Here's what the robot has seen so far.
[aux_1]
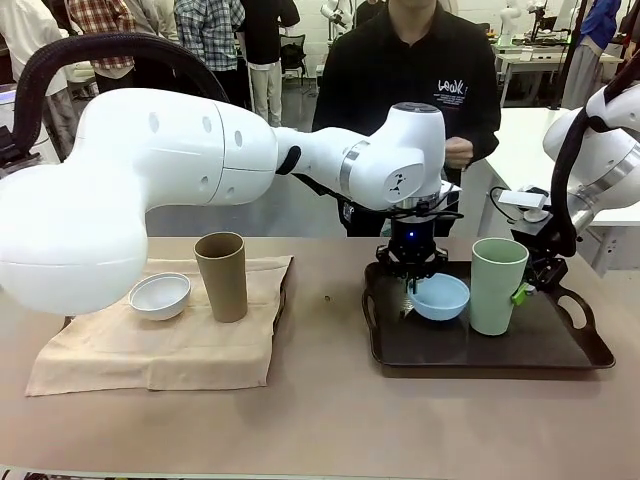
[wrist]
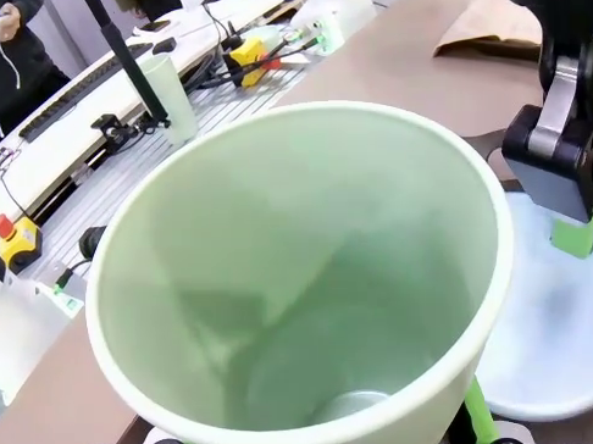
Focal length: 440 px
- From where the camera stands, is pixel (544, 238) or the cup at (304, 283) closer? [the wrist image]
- the cup at (304, 283)
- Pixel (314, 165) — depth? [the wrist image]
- 4.9 inches
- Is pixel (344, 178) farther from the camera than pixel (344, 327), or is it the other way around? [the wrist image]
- pixel (344, 327)
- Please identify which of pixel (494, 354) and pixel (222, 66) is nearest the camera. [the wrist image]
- pixel (494, 354)
